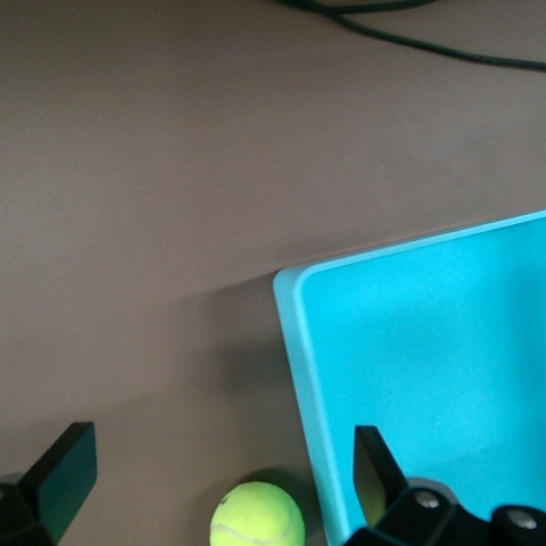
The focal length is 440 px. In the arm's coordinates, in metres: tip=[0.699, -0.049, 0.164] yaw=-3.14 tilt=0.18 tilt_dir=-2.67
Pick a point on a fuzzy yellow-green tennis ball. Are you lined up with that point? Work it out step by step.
Fuzzy yellow-green tennis ball: pixel (258, 514)
Where the gripper would land: (204, 348)
Error right in the picture ≈ 0.033 m
Error up in the picture ≈ -0.109 m
Picture right, in the arm's axes = (cos(yaw), sin(yaw)) = (cos(-3.14), sin(-3.14)) = (-1.000, -0.002)
Picture up, in the arm's axes = (-sin(yaw), cos(yaw)) = (0.002, -1.000)
Move = error right × picture right + error up × picture up = 0.033 × (-1.000, -0.002) + (-0.109) × (0.002, -1.000) = (-0.033, 0.109) m
New position = tip + move = (0.699, -0.049) + (-0.033, 0.109) = (0.666, 0.060) m
Length of the move = √((-0.033)² + 0.109²) = 0.114 m
Lined up (within 0.02 m)? 0.114 ≥ 0.02, so no
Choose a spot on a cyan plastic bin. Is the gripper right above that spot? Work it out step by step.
Cyan plastic bin: pixel (468, 341)
Where the gripper would land: (204, 348)
Error right in the picture ≈ 0.217 m
Error up in the picture ≈ -0.005 m
Picture right, in the arm's axes = (cos(yaw), sin(yaw)) = (cos(-3.14), sin(-3.14)) = (-1.000, -0.002)
Picture up, in the arm's axes = (-sin(yaw), cos(yaw)) = (0.002, -1.000)
Move = error right × picture right + error up × picture up = 0.217 × (-1.000, -0.002) + (-0.005) × (0.002, -1.000) = (-0.217, 0.005) m
New position = tip + move = (0.699, -0.049) + (-0.217, 0.005) = (0.482, -0.044) m
Length of the move = √((-0.217)² + 0.005²) = 0.217 m
Lined up (within 0.02 m)? 0.217 ≥ 0.02, so no
